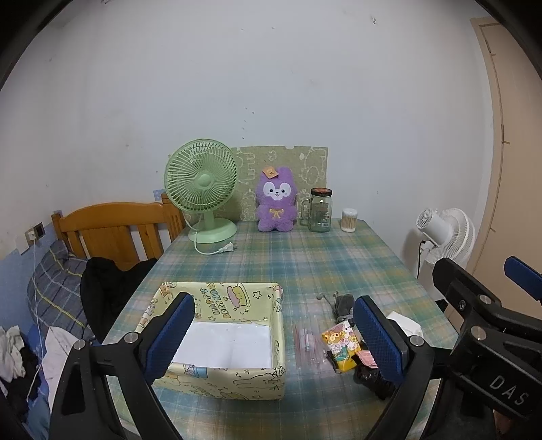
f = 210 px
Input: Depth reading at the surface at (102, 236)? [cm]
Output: 79.0
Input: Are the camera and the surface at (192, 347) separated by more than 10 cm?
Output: yes
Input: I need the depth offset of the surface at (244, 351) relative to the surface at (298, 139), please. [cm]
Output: -38.4
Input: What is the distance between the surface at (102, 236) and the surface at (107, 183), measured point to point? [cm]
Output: 27.7
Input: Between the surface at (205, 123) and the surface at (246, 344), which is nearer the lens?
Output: surface at (246, 344)
